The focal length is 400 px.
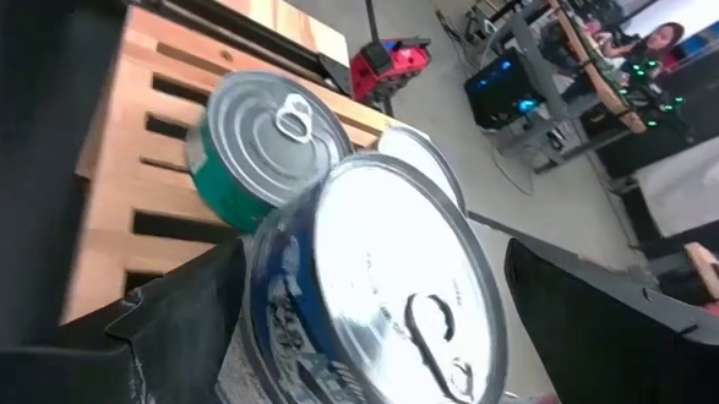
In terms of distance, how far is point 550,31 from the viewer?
10.652 ft

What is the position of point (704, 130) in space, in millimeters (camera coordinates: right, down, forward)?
(3108, -646, 3649)

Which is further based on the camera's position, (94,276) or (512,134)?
(512,134)

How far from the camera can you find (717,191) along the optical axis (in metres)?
3.686

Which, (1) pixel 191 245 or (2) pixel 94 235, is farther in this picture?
(1) pixel 191 245

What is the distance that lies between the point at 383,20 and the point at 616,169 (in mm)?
3487

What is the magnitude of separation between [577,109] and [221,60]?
3.246 meters

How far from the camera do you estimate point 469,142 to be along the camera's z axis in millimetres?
2844

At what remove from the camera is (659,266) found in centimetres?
244.7

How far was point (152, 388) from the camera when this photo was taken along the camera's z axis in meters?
0.064

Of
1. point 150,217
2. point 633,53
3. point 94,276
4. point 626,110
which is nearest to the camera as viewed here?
point 94,276

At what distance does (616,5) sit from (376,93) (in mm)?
2571

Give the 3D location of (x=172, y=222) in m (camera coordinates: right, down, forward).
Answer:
(-0.085, 0.009, 0.177)

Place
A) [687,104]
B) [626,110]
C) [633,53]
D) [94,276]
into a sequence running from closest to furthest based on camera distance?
1. [94,276]
2. [626,110]
3. [633,53]
4. [687,104]

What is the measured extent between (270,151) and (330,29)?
1.796ft

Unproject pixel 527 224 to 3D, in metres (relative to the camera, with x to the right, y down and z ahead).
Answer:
(1.180, 0.158, 2.852)

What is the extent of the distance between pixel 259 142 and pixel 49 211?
216 mm

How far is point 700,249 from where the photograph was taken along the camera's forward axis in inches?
87.98

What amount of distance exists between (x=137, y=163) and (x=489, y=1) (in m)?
4.203

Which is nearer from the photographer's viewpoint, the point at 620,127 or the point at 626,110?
the point at 626,110

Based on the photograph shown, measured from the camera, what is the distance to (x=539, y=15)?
3302 millimetres

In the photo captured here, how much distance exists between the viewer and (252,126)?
0.629ft

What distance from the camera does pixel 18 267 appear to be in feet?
0.873
